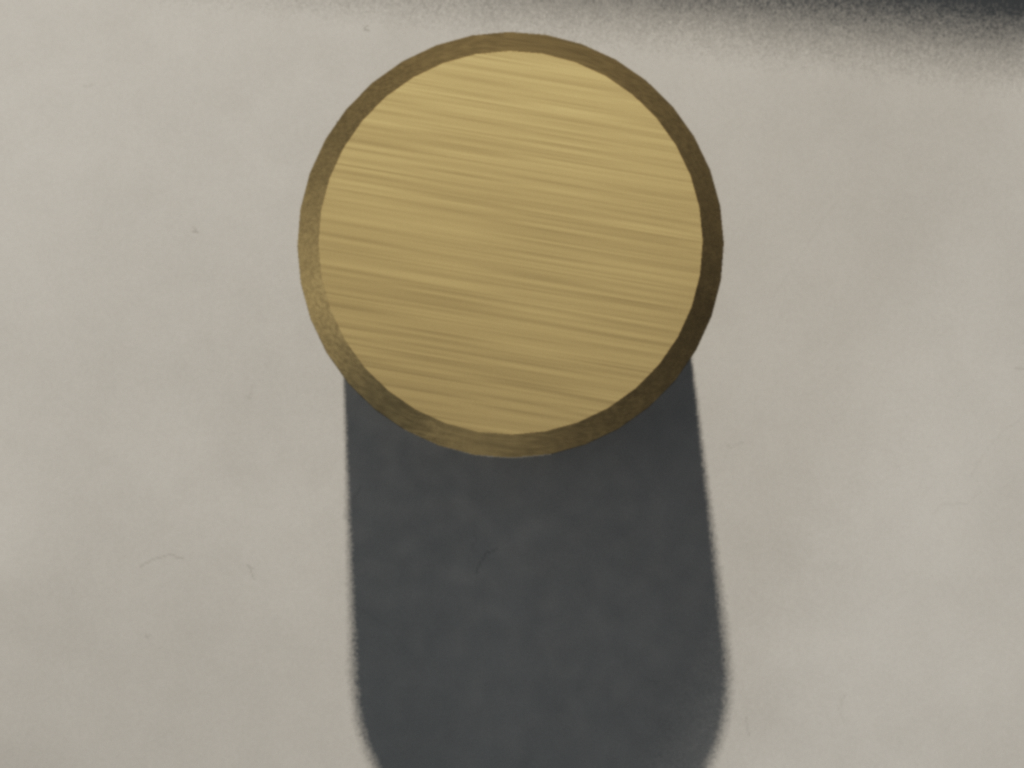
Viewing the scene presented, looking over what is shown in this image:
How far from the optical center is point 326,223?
1.357 feet

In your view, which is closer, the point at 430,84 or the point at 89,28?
the point at 430,84

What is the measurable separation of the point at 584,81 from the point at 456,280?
0.041 meters

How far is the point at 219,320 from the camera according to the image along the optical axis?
523 millimetres

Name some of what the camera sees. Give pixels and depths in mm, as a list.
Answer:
- can (510, 245): 414 mm

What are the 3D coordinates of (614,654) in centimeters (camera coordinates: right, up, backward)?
(2.2, -5.9, -52.2)

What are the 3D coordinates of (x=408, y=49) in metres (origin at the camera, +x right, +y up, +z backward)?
(-0.023, 0.073, -0.525)

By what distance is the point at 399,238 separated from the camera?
414mm

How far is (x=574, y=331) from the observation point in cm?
41.3

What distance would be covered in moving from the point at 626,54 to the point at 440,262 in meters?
0.128

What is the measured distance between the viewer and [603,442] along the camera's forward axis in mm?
523

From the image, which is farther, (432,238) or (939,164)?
(939,164)

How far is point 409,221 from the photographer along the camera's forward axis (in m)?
0.414

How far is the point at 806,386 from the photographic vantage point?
1.716ft

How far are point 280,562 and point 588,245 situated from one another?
0.461ft

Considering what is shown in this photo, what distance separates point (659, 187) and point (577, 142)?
0.053 ft

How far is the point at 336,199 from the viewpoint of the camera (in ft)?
1.358
